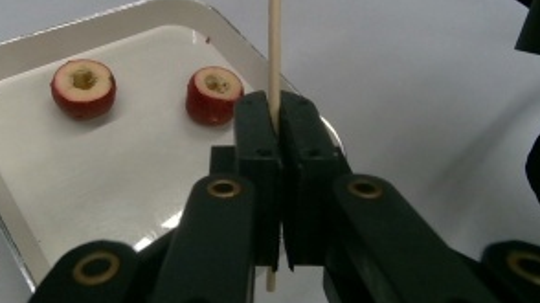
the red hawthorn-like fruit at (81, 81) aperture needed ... 2.7 cm
